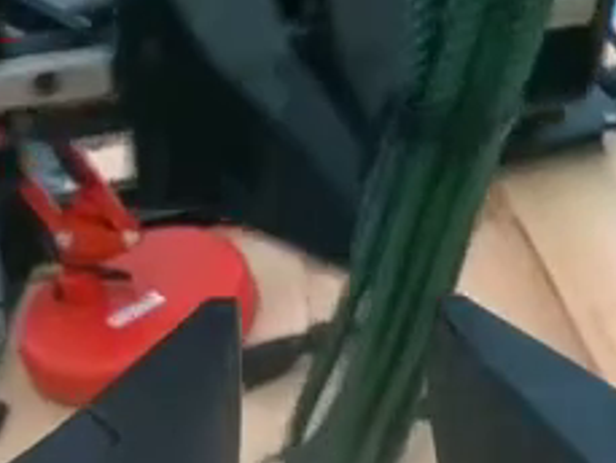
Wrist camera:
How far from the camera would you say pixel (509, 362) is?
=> 88 millimeters
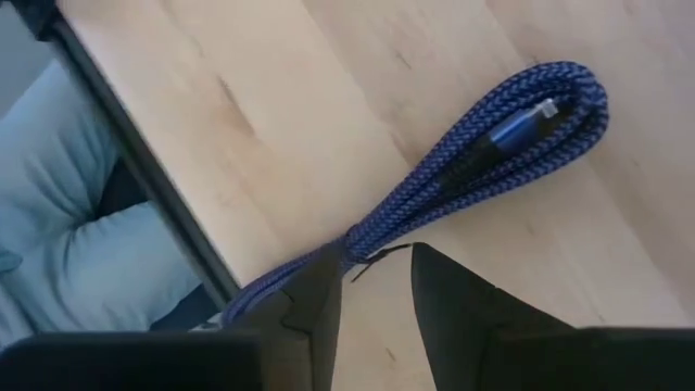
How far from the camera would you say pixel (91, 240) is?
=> 444 millimeters
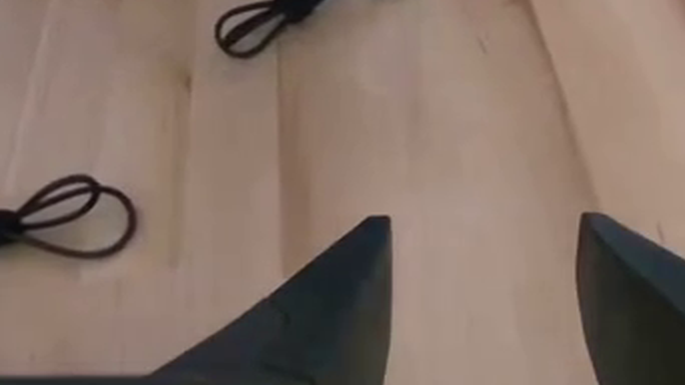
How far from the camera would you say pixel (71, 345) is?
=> 292 millimeters
